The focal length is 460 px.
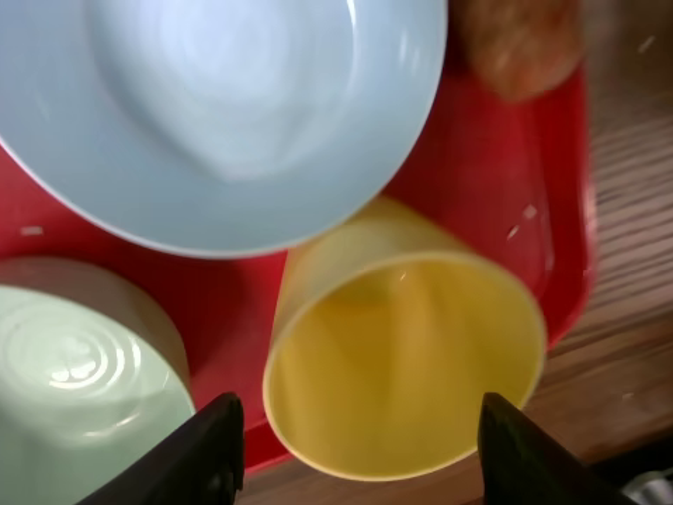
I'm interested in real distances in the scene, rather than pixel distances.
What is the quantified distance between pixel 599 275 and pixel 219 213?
185mm

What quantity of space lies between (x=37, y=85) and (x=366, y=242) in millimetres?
98

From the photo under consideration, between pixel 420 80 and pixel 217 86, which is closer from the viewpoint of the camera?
pixel 420 80

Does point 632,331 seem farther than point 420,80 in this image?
Yes

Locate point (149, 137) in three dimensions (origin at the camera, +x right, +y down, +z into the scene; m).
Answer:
(-0.063, -0.039, 0.159)

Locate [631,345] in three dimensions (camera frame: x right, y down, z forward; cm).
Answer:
(16.6, 5.2, 24.4)

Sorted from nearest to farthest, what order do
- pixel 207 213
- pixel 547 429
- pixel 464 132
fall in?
pixel 207 213 → pixel 464 132 → pixel 547 429

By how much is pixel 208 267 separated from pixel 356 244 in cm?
9.1

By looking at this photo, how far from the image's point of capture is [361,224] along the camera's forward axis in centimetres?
13.1

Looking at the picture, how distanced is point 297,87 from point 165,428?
15.3cm

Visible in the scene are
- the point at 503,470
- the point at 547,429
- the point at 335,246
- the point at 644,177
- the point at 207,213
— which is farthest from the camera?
the point at 547,429

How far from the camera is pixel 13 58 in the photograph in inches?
4.78

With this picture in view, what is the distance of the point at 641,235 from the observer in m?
0.214

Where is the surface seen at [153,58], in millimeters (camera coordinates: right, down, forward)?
(-60, -64, 154)

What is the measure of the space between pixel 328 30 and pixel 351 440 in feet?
0.437

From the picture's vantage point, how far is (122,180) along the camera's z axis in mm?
140

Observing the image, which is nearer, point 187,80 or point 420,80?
point 420,80

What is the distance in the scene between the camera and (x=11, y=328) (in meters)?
0.185

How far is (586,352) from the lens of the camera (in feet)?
0.793

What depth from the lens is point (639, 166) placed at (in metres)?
0.198

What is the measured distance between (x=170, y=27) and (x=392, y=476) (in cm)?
15.5

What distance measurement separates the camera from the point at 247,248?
133 millimetres

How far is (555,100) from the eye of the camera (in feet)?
0.552
